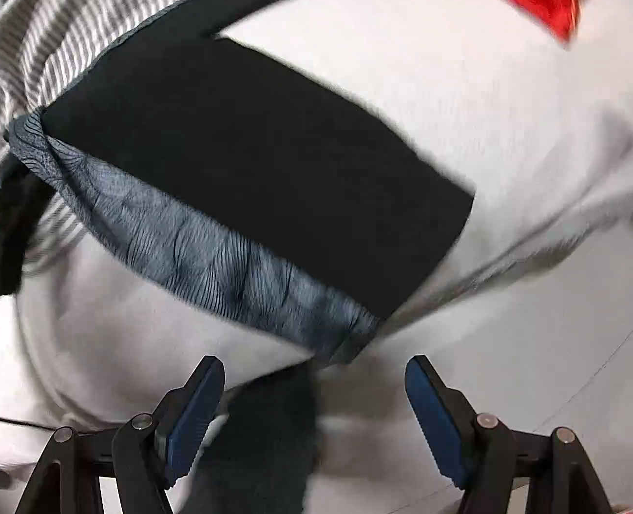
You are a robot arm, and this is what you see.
### From where this photo was taken, how far away is pixel 245,164?
0.15 m

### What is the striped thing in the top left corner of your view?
It is a piece of fabric with thin grey and white stripes.

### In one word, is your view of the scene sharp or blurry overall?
Blurry

### Please report the distance between the lens and the spot @ 248,156.
0.15 m

### Is pixel 474,470 at less than 0.03 m from the camera?
no

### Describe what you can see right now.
Two dark gripper fingers with blue pads reach toward a black piece of fabric with a textured blue-grey section, lying on pale cloth beside some striped material, with a bit of red at the top right.

